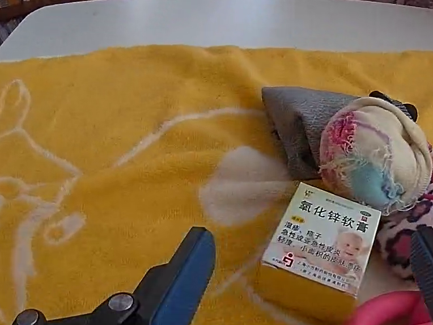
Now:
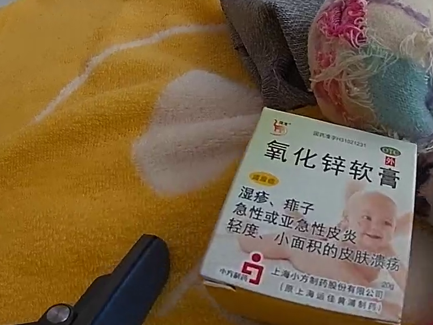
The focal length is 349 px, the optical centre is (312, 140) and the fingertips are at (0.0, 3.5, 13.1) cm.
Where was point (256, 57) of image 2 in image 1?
[286, 143]
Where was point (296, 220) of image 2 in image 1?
[312, 241]
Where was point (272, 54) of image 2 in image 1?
[297, 143]
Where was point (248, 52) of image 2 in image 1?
[280, 137]
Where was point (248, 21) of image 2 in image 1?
[283, 118]
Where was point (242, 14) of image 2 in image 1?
[279, 112]
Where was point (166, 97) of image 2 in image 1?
[224, 162]
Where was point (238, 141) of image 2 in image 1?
[271, 197]
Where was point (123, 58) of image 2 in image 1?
[190, 127]
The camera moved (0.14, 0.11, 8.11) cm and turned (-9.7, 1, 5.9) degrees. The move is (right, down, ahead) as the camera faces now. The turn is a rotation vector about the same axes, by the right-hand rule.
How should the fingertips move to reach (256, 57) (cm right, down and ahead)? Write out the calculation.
Same point in image 1: (286, 143)
Lens distortion: small
With the camera's turn undone = (286, 143) rotated by (9.7, -1, -5.9) degrees = (277, 87)
Disparity in y = 87 − 57 = 30 px
Pixels from centre = 87 − 140 = -53 px
Depth = (focal length × move down − pixels from centre × move ahead) / disparity = (349 × 0.11 − (-53) × 8.11) / 30 = (38.39 − (-429.83)) / 30 = 468.22 / 30 = 15.6 cm
Right of the camera = (x − centre x) × depth / focal length = (256 − 312) × 15.6 / 349 = -2.5 cm
Down from the camera = (y − centre y) × depth / focal length = (57 − 140) × 15.6 / 349 = -3.7 cm
From the fingertips = (right, down, depth) − fingertips = (-2.5, -3.7, 15.6) − (0.0, 3.5, 13.1) = (-2.5, -7.2, 2.5) cm
Between the fingers? no
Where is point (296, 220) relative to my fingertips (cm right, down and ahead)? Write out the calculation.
Same point in image 1: (312, 241)
Lens distortion: small
With the camera's turn undone = (312, 241) rotated by (9.7, -1, -5.9) degrees = (313, 179)
Disparity in y = 179 − 220 = -41 px
Pixels from centre = 179 − 140 = 39 px
Depth = (focal length × move down − pixels from centre × move ahead) / disparity = (349 × 0.11 − 39 × 8.11) / (-41) = (38.39 − 316.29) / (-41) = -277.9 / (-41) = 6.8 cm
Right of the camera = (x − centre x) × depth / focal length = (296 − 312) × 6.8 / 349 = -0.3 cm
Down from the camera = (y − centre y) × depth / focal length = (220 − 140) × 6.8 / 349 = 1.6 cm
From the fingertips = (right, down, depth) − fingertips = (-0.3, 1.6, 6.8) − (0.0, 3.5, 13.1) = (-0.3, -1.9, -6.3) cm
Between the fingers? no
